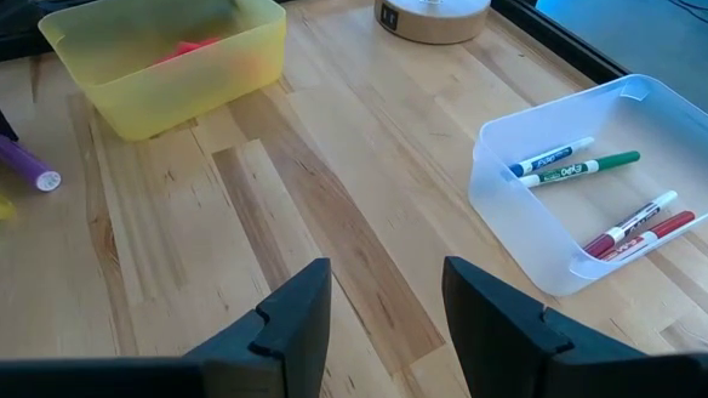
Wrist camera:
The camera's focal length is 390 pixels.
Need the vertical delta between the gripper's pointing axis and the yellow bin at x=110, y=35 in gripper coordinates. (in centimetres) Tell me briefly.
Estimate: 7.8 cm up.
find the forward offset of the green marker at x=593, y=166 from the fingertips along the gripper's pointing direction
(in centimetres) Tell me briefly.
23.1 cm in the pointing direction.
how far do I still have to push forward to be even with the blue marker at x=531, y=164
(in centimetres) Tell me briefly.
Roughly 23.1 cm ahead of the tips.
left or right of the gripper, the blue marker at x=531, y=164? Tell me briefly.
The answer is right.
Which direction, left or right, aligns the end effector with the green marker at x=593, y=166? Tell me briefly.
My answer: right.
Forward gap along the gripper's pointing direction between gripper tips and the purple marker at x=13, y=155 in centimetres? Tell me briefly.
Estimated 20.6 cm.
Looking at the gripper, is the yellow bin at x=110, y=35 off to its left or its right? Tell me briefly.
Going by the photo, left.
